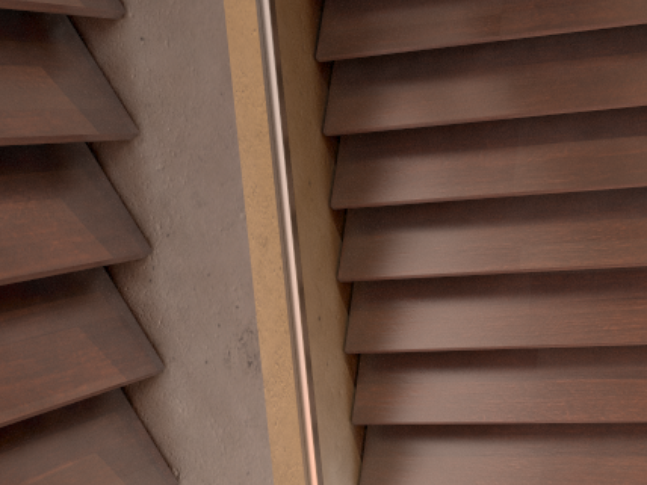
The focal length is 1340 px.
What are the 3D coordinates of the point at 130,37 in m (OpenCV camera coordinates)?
(-0.30, -0.32, 2.17)

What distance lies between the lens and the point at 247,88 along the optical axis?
2.14 metres

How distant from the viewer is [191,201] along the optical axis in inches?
84.7

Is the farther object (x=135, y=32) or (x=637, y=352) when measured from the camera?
(x=637, y=352)

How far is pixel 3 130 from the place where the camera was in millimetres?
1892

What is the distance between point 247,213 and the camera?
211 cm

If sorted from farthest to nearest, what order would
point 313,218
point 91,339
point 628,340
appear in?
point 313,218 > point 628,340 > point 91,339

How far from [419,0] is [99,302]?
1525 millimetres

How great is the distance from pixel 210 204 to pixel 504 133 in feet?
4.47

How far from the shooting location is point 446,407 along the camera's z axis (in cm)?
340

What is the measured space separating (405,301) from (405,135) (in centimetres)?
43

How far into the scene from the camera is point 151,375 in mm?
2180

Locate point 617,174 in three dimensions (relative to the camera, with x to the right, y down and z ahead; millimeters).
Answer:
(697, -162, 3136)

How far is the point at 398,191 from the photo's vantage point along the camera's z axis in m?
3.40

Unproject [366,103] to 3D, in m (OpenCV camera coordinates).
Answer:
(0.11, -0.35, 3.43)

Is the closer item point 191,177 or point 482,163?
point 191,177

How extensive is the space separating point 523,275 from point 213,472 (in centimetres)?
138

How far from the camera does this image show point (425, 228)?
11.2 feet

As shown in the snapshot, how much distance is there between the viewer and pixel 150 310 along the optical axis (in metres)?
2.20

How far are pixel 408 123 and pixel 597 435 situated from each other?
91cm

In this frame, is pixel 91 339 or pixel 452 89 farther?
pixel 452 89

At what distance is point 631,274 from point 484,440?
58 cm

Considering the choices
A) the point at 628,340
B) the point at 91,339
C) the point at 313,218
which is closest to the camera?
the point at 91,339
